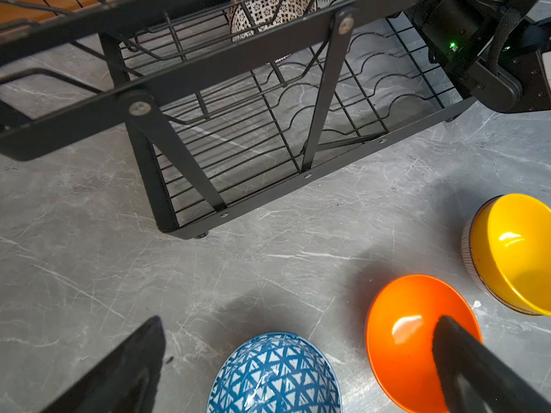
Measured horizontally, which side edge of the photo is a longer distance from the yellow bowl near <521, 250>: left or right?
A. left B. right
A
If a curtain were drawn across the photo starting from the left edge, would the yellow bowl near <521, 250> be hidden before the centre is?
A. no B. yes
A
